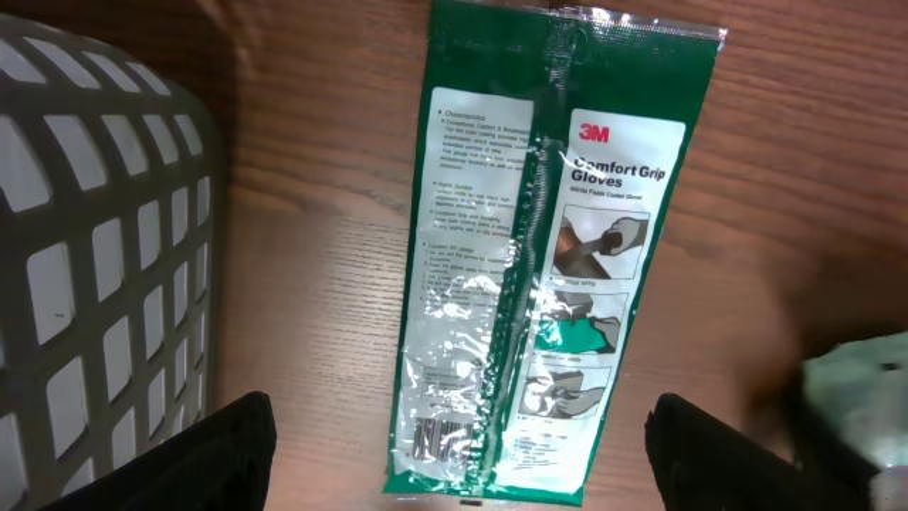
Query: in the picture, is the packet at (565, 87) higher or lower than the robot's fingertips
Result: In the picture, the packet at (565, 87) appears higher than the robot's fingertips.
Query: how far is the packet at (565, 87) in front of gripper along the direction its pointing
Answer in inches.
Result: Roughly 6.6 inches ahead of the tips.
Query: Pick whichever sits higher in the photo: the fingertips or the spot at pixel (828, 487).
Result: In the photo, the fingertips appear higher than the spot at pixel (828, 487).
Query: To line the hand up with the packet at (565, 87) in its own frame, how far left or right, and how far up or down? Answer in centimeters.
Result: It's 5.4 centimeters to the right and 4.7 centimeters up in the gripper's frame.
